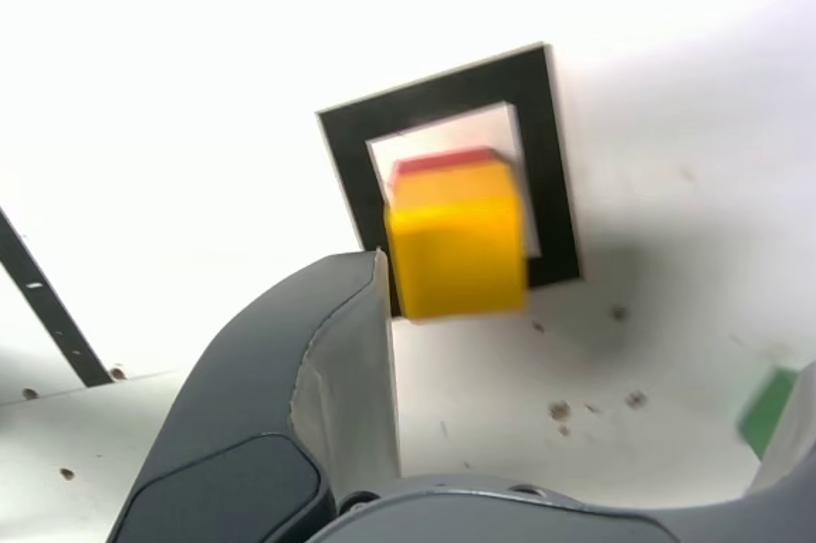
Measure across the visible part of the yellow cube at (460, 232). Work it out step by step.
Physical span ≈ 4.1 cm
Endpoints: (389, 239), (523, 227)
Span in the image = √((523 − 389)² + (239 − 227)²) = 135 px
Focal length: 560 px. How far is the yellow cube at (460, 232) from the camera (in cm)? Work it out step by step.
Distance from the camera = focal length × physical span ÷ span in the image = 560 × 4.1 ÷ 135 = 17.0 cm
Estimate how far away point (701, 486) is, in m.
0.317
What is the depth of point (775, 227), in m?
0.240
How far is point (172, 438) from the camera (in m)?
0.076
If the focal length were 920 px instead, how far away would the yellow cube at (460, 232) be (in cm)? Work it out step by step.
Distance from the camera = focal length × physical span ÷ span in the image = 920 × 4.1 ÷ 135 = 27.9 cm
